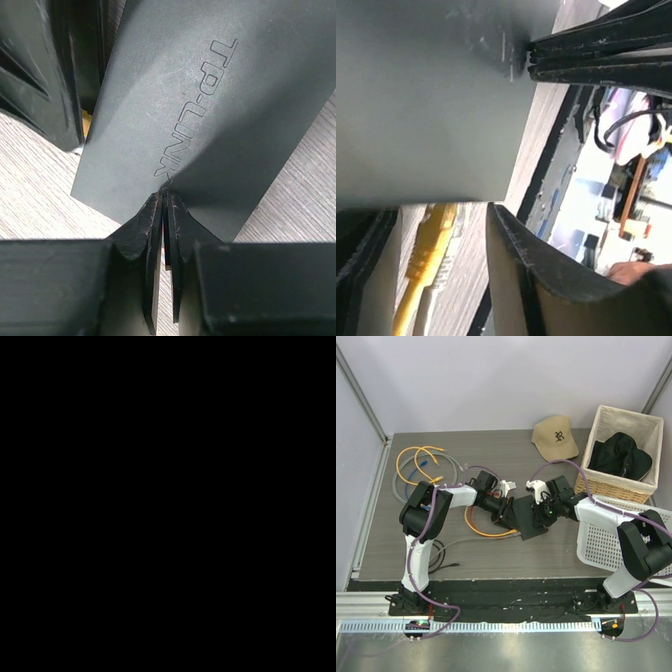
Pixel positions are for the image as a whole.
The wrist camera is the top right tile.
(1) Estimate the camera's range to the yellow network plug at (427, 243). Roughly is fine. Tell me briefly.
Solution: About 6 in from the camera.
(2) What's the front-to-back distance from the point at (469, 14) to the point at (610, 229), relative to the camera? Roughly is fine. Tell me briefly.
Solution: 40 in farther.
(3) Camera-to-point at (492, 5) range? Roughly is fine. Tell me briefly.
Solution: About 4 in.
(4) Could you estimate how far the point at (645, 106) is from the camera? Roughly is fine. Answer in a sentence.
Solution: It's roughly 27 in from the lens.
